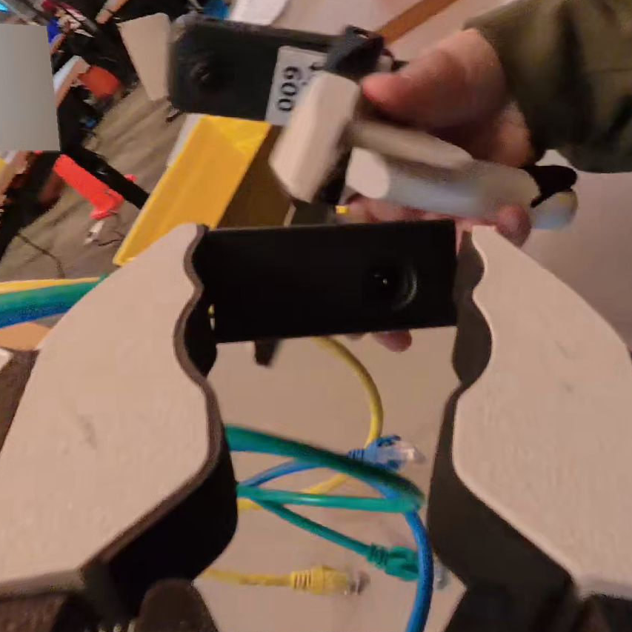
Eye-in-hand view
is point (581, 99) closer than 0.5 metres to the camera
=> Yes
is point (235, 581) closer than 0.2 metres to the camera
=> No
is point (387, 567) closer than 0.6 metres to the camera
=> Yes
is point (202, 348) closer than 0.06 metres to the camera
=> No
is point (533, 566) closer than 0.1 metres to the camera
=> Yes
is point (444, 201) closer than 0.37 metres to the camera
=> Yes
